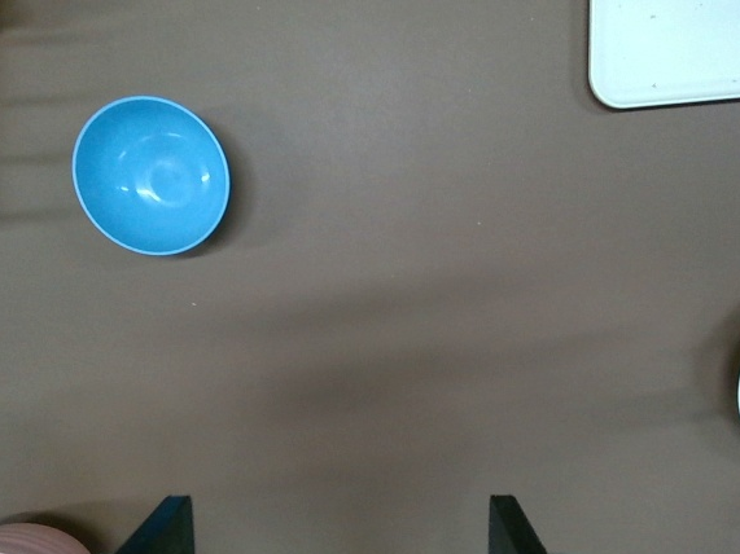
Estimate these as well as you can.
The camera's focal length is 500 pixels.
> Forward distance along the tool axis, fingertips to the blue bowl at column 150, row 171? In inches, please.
Looks like 13.0 in.
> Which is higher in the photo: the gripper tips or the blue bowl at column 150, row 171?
The blue bowl at column 150, row 171 is higher in the photo.
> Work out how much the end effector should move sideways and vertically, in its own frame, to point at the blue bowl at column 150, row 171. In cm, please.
Shift 20.4 cm to the left and 17.3 cm up.
